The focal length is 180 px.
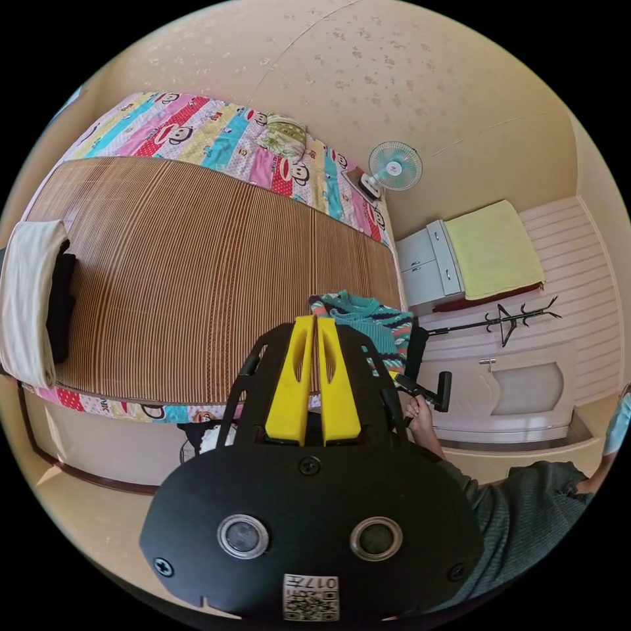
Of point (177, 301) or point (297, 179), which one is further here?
point (297, 179)

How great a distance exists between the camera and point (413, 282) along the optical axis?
6.132 ft

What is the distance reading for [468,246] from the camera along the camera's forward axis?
58.09 inches

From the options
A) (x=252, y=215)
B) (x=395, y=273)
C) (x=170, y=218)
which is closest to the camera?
(x=170, y=218)

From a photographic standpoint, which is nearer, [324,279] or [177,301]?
[177,301]

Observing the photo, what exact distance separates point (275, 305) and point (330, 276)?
10.82 inches

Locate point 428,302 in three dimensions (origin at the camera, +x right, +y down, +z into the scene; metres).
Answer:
(1.200, -0.200, 1.772)

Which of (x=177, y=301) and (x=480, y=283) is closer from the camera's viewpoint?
(x=177, y=301)

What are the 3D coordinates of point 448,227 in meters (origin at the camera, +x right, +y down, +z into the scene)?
(1.490, -1.068, 1.620)

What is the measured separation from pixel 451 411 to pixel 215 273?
101.71 inches

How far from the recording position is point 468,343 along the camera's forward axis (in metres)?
1.669

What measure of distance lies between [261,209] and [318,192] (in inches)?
14.75

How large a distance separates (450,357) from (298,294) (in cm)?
210.2

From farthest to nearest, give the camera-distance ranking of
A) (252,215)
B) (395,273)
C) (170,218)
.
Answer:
(395,273)
(252,215)
(170,218)

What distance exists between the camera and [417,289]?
183.9cm

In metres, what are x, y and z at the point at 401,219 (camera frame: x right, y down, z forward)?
(0.929, -1.122, 1.727)

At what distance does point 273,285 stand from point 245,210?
297 millimetres

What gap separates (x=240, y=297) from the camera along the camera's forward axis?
500 millimetres

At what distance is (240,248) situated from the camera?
1.705 feet

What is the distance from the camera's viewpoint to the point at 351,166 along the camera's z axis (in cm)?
106.6

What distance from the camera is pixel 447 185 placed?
1163 millimetres

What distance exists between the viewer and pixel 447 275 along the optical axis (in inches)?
62.04

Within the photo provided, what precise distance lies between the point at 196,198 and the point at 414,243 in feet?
6.996
